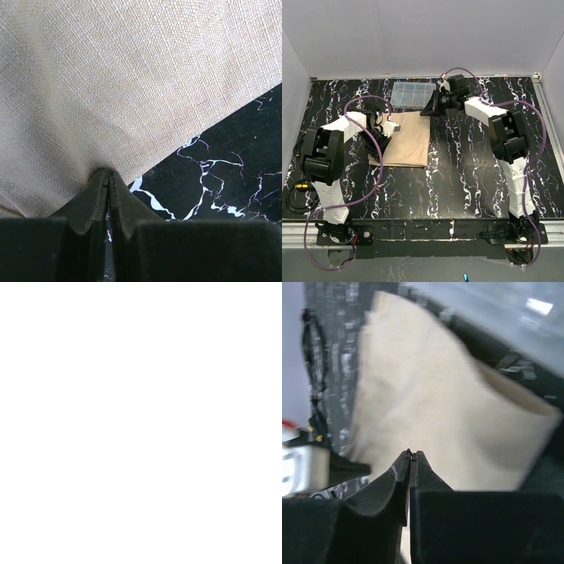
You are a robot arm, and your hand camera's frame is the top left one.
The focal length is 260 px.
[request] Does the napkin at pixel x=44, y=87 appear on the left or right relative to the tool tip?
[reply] left
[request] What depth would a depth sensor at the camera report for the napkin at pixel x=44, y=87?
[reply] 101 millimeters
